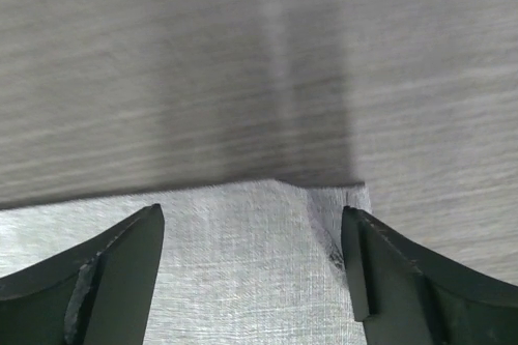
The gap from the gripper tips to the cloth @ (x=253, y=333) is around three inches.
